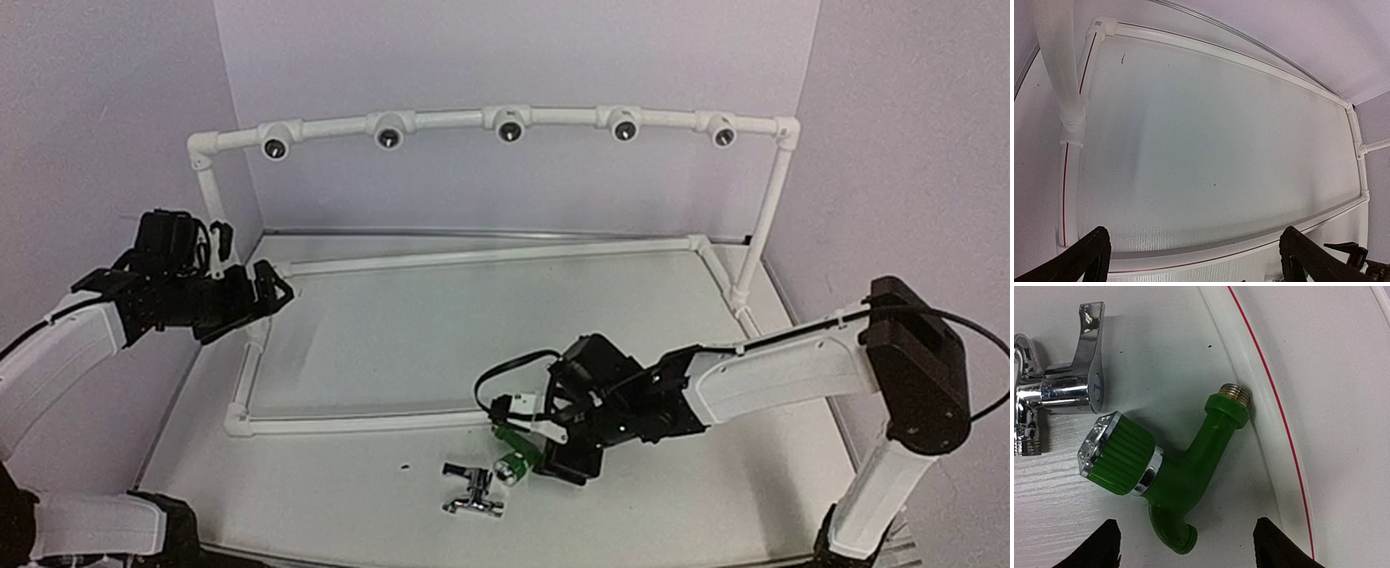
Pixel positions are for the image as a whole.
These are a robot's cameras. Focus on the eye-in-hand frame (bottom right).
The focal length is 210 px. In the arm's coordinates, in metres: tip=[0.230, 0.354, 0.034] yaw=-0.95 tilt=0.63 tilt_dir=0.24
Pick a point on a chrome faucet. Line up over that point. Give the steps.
Chrome faucet: pixel (1056, 391)
Going straight down, the gripper lands at: (1182, 516)
Offset right in the picture ~ -0.069 m
Offset up in the picture ~ 0.068 m
Picture right, in the arm's axes = (cos(yaw), sin(yaw)) = (cos(-0.95), sin(-0.95)) = (0.582, -0.813)
Picture up, in the arm's axes = (-sin(yaw), cos(yaw)) = (0.813, 0.582)
Move = offset right * picture right + offset up * picture up = -0.069 * (0.582, -0.813) + 0.068 * (0.813, 0.582) = (0.015, 0.096) m
New position = tip + move = (0.230, 0.354) + (0.015, 0.096) = (0.245, 0.450) m
Length of the move = sqrt(0.015**2 + 0.096**2) = 0.097 m
Already lined up (within 0.02 m)? 0.097 >= 0.02, so no
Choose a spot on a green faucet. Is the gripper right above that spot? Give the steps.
Green faucet: pixel (1173, 471)
Going straight down, the gripper lands at: (1182, 516)
Offset right in the picture ~ -0.006 m
Offset up in the picture ~ 0.028 m
Picture right, in the arm's axes = (cos(yaw), sin(yaw)) = (cos(-0.95), sin(-0.95)) = (0.582, -0.813)
Picture up, in the arm's axes = (-sin(yaw), cos(yaw)) = (0.813, 0.582)
Move = offset right * picture right + offset up * picture up = -0.006 * (0.582, -0.813) + 0.028 * (0.813, 0.582) = (0.019, 0.021) m
New position = tip + move = (0.230, 0.354) + (0.019, 0.021) = (0.249, 0.375) m
Length of the move = sqrt(0.019**2 + 0.021**2) = 0.028 m
Lined up (within 0.02 m)? 0.028 >= 0.02, so no
